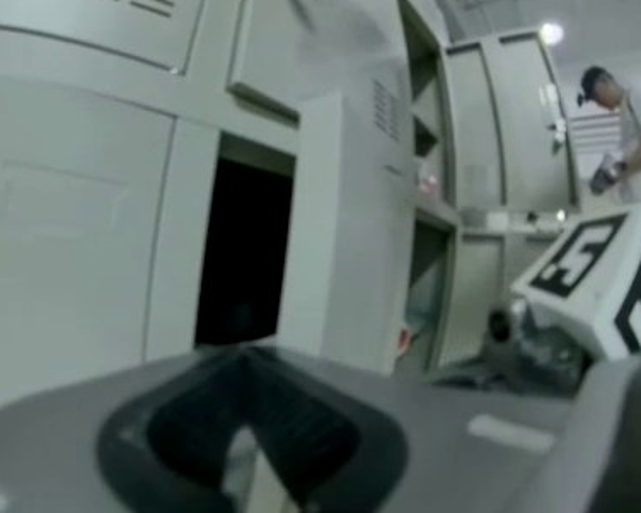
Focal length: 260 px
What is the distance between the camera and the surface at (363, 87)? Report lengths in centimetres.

around 29.2 centimetres

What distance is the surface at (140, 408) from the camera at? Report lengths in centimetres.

around 5.2 centimetres

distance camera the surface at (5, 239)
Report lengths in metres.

around 0.069 metres

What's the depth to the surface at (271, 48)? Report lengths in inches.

around 6.9 inches

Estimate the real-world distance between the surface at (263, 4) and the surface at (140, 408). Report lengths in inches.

around 11.5 inches

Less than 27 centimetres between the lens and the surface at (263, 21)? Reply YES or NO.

YES

